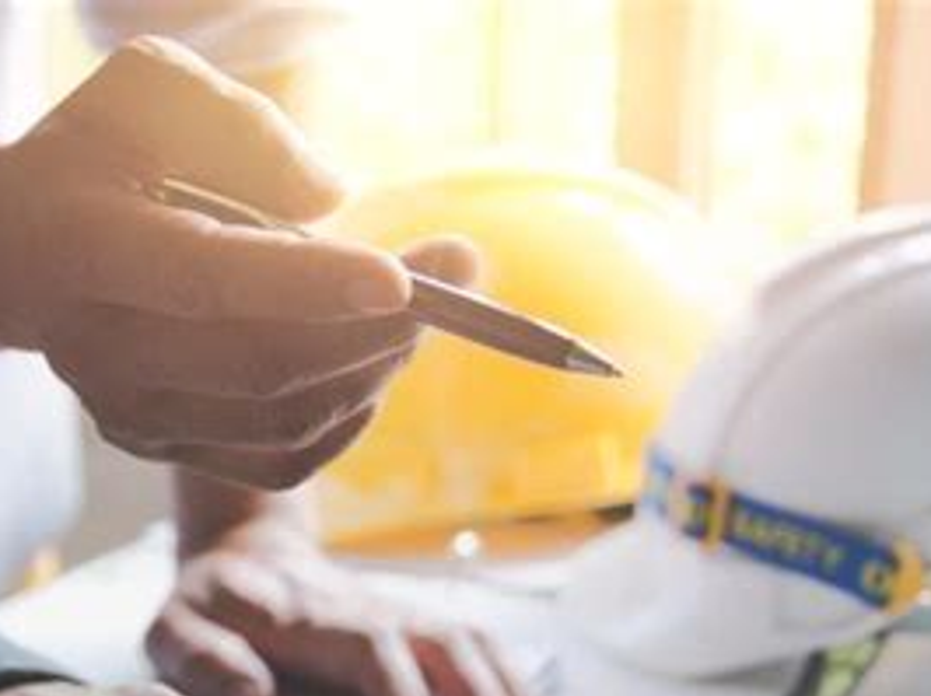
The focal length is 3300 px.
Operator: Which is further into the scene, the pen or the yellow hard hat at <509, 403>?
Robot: the yellow hard hat
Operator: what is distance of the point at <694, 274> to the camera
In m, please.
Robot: 1.39 meters
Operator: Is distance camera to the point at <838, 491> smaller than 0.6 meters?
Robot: nope
